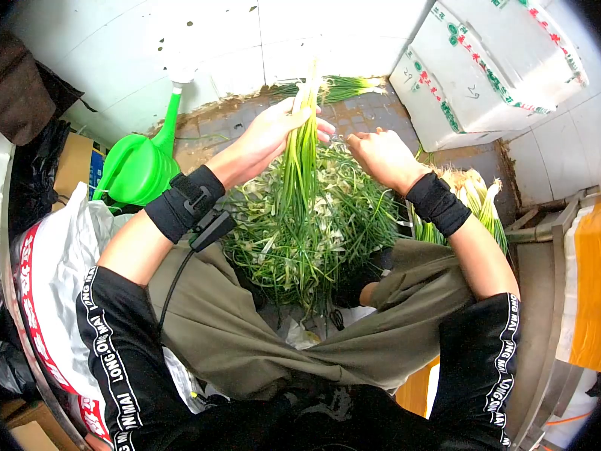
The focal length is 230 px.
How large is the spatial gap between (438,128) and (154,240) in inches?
36.55

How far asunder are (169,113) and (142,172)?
20.8cm

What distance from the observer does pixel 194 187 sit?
0.795 ft

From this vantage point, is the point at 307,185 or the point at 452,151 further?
the point at 452,151

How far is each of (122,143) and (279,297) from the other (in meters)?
0.735

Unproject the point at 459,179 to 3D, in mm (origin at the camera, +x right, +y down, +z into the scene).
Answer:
(521, -150, 610)

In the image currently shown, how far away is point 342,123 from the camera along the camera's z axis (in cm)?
85.5

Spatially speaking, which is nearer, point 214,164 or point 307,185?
point 214,164

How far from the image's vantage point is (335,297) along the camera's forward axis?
76.9 cm

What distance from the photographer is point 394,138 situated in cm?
31.8

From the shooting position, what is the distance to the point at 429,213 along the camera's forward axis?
0.286m

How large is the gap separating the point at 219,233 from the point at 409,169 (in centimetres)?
28.4

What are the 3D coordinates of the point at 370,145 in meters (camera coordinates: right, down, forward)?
(0.105, -0.120, 0.319)

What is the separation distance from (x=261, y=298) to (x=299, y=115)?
2.050ft

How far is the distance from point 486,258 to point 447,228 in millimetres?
73

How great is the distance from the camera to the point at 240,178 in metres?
0.284

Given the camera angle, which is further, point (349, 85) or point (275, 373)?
point (349, 85)

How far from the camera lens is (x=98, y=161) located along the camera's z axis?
54.1 cm

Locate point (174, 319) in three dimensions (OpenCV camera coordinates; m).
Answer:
(-0.165, 0.125, 0.252)

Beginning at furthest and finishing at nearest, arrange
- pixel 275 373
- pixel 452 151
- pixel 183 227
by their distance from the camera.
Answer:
pixel 452 151, pixel 275 373, pixel 183 227

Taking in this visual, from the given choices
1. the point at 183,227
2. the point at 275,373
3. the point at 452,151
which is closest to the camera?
the point at 183,227

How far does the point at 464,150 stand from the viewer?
0.900 metres

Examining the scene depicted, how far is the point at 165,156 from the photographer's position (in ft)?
2.082
